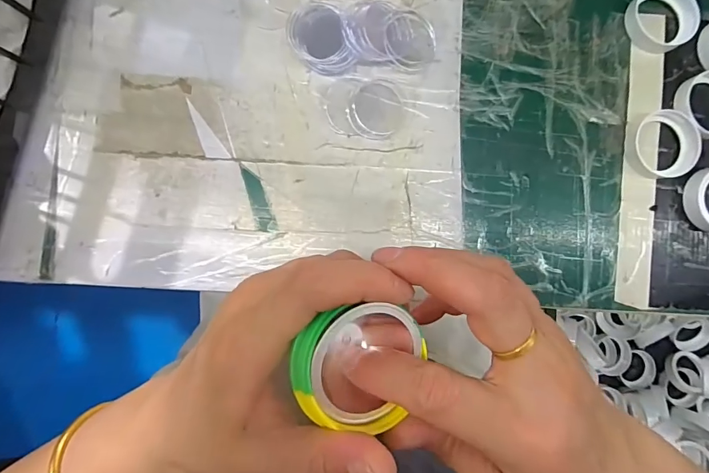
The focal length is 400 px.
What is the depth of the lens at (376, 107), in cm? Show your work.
Edge pixels: (376, 82), (376, 139)
True span ~ 4.5 cm
Apparent span = 139 - 82 = 57 px
Depth = focal length * true span / apparent span = 400 * 4.5 / 57 = 31.6 cm
